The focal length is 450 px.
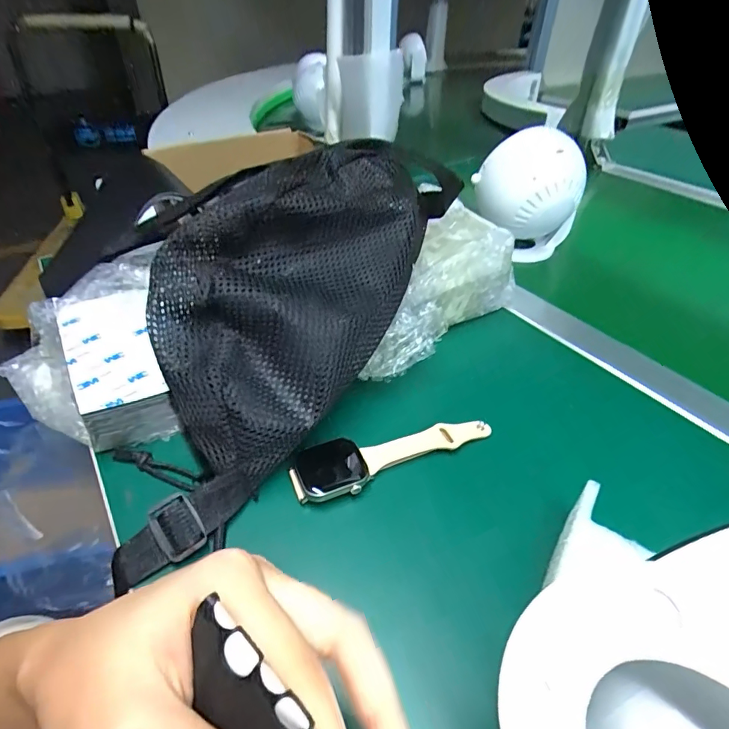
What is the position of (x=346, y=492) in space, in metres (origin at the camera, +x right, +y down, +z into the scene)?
(-0.011, 0.073, 0.259)

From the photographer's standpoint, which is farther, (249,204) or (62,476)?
(62,476)

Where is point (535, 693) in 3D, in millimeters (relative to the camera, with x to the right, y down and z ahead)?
(45, 86, 118)

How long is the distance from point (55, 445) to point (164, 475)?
0.95 m

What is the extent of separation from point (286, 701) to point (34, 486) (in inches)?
48.60

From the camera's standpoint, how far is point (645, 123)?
1.15 m

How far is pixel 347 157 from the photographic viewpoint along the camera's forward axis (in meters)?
0.32

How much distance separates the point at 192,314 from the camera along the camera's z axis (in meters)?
0.24

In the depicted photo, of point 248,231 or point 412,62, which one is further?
point 412,62

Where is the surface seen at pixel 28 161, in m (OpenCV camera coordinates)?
(-0.273, -0.165, 0.367)

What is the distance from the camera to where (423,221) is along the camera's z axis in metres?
0.38

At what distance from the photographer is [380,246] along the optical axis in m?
0.31

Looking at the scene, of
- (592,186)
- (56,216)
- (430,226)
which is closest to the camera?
(430,226)

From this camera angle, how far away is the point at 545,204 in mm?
450

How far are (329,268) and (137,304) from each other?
0.508 ft

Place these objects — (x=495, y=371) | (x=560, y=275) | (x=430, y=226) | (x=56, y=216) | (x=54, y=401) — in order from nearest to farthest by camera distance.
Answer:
(x=54, y=401)
(x=495, y=371)
(x=430, y=226)
(x=56, y=216)
(x=560, y=275)

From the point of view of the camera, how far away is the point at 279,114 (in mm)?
1201

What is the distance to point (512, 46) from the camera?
189.7 cm

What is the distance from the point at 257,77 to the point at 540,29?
902mm

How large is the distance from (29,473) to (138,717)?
116.0cm

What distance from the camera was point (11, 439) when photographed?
97.5 centimetres

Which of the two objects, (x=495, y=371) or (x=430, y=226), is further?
(x=430, y=226)

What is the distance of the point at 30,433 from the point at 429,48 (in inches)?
71.35
